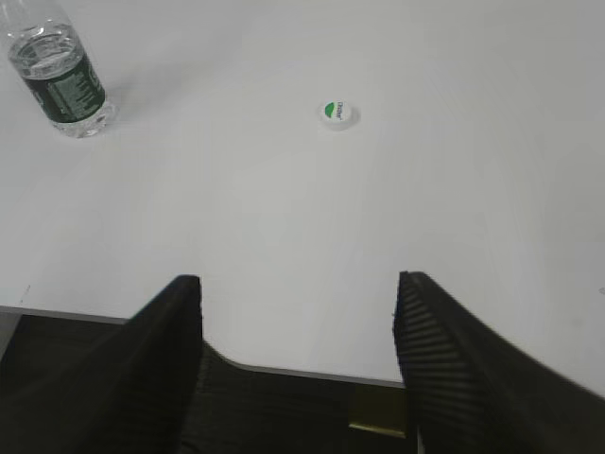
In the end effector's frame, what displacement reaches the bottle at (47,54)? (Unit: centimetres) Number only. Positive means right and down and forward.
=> [-20.4, -3.0, 31.4]
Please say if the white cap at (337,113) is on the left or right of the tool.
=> right
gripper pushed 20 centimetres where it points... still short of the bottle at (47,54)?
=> Yes
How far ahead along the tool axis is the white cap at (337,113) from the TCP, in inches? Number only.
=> 13.8
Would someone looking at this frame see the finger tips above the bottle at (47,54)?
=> No
